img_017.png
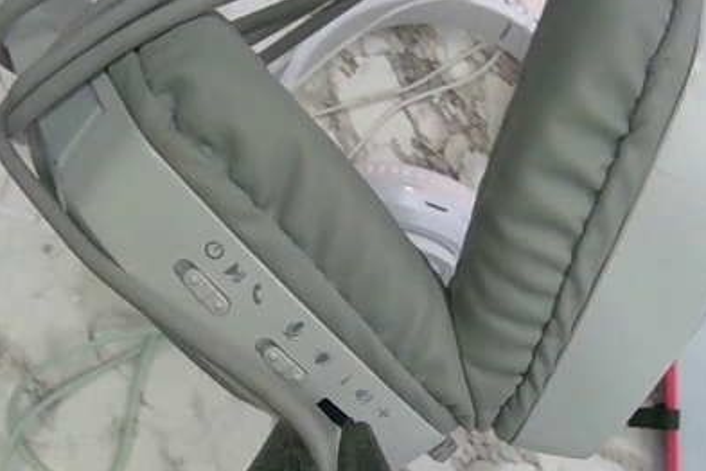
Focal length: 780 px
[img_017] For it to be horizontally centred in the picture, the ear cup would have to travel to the right.
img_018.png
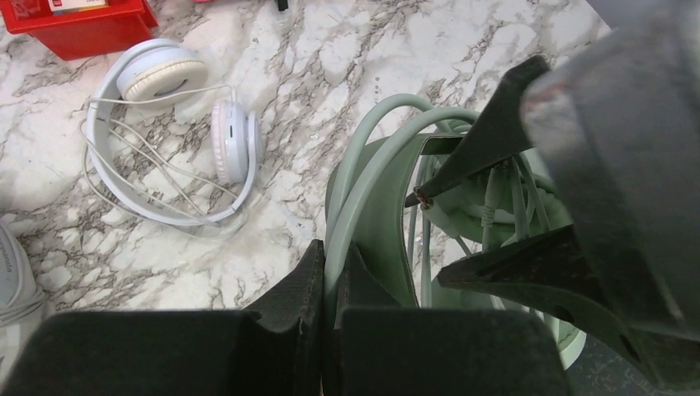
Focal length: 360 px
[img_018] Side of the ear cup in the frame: left.
